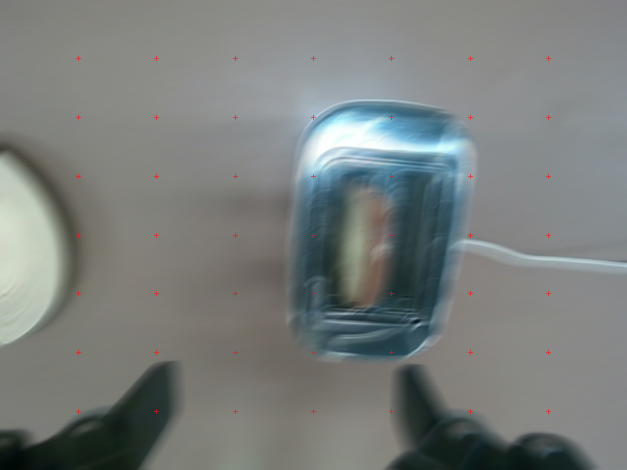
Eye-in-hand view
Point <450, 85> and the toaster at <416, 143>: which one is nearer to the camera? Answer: The toaster at <416, 143>
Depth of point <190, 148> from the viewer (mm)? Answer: Approx. 503 millimeters
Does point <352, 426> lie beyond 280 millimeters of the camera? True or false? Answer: True
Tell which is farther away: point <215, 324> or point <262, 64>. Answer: Point <215, 324>
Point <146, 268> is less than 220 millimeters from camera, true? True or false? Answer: False
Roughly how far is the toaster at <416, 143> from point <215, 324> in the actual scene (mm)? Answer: Approx. 394 millimeters
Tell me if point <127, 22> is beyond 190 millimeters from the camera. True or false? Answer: True
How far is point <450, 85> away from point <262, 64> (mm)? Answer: Approx. 245 millimeters
